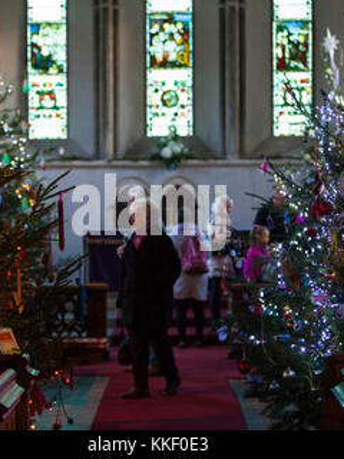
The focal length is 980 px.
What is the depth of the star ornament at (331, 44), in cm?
743.0
